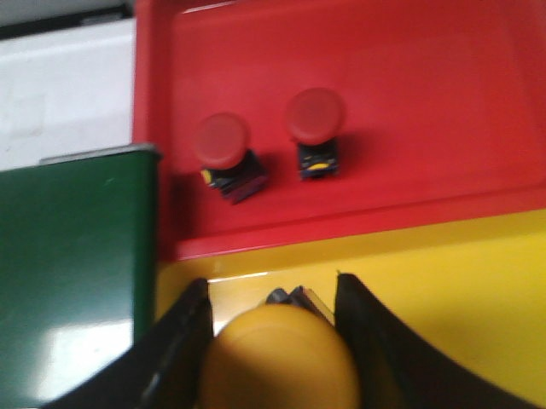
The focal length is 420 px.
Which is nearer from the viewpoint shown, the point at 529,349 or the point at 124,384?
the point at 124,384

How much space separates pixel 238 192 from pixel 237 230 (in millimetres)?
29

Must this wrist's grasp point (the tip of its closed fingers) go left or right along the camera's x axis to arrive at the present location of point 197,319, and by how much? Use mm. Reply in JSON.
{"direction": "left", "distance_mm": 19}

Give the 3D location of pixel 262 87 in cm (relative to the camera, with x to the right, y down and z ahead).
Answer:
(-0.7, -9.4, 36.9)

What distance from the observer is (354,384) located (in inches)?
3.50

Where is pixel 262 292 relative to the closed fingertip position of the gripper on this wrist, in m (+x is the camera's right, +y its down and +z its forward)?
(-0.009, 0.040, 0.192)

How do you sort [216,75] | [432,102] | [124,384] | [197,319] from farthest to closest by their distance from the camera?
[216,75]
[432,102]
[197,319]
[124,384]

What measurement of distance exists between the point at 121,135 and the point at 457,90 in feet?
0.933

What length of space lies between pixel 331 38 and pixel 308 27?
0.079 feet

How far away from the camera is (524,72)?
33.4cm

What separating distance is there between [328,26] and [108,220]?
0.253 m

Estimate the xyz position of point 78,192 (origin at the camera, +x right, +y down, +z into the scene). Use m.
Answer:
(-0.126, -0.001, 0.278)

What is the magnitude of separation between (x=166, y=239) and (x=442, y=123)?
232 mm

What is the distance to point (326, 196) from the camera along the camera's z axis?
1.059ft

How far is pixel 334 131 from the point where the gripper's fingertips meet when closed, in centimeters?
16.9

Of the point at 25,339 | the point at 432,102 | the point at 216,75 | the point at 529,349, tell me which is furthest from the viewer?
the point at 216,75

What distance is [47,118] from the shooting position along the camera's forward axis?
38.2 centimetres

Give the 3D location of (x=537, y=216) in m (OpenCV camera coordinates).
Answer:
(0.178, 0.015, 0.282)

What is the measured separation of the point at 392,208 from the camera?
29.8cm

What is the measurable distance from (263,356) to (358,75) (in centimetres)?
31.2

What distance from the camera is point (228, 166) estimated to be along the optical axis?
269 mm

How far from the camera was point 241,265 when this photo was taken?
0.305 m

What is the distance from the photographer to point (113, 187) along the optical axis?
0.908 feet

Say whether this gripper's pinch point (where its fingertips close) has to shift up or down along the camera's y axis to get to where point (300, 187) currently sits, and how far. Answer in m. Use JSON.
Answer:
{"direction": "up", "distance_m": 0.038}

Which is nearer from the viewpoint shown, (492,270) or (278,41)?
(492,270)

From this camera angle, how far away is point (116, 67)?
1.285 feet

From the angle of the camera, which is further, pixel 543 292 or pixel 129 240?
pixel 543 292
